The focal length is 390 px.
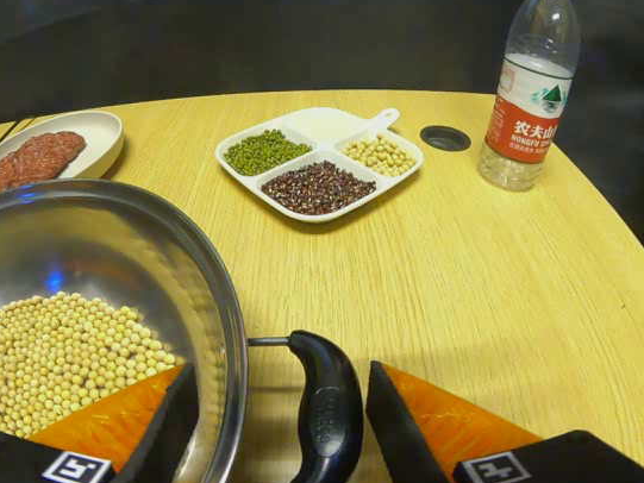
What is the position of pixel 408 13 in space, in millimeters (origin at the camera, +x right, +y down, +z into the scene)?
(130, -353, 436)

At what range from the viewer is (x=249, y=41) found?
0.462m

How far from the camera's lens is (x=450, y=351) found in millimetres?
209

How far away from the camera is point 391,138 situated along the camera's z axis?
1.200ft

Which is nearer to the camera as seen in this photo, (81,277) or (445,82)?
(81,277)

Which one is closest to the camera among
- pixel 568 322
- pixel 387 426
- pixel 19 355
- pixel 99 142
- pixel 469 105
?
pixel 387 426

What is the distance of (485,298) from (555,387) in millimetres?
85

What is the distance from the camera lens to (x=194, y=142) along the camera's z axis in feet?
1.312

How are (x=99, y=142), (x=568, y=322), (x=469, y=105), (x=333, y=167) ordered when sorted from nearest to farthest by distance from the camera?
(x=568, y=322) → (x=333, y=167) → (x=99, y=142) → (x=469, y=105)

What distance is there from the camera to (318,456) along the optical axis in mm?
105

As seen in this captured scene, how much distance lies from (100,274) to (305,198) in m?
0.165

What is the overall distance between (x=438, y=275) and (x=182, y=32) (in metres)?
0.491

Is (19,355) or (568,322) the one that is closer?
(19,355)

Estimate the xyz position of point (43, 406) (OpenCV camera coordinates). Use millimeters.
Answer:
(-152, 111, 155)

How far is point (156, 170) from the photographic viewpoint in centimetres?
35.9

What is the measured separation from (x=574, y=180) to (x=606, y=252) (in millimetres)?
118

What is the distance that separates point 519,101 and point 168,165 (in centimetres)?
33.9

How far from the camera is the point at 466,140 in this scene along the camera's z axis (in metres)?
0.396

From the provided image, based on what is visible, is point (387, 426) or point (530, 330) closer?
point (387, 426)

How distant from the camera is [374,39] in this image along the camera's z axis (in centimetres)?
46.8

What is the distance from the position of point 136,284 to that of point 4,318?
11.3 cm

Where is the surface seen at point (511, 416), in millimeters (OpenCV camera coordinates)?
(106, 110, 172)

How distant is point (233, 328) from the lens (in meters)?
0.134
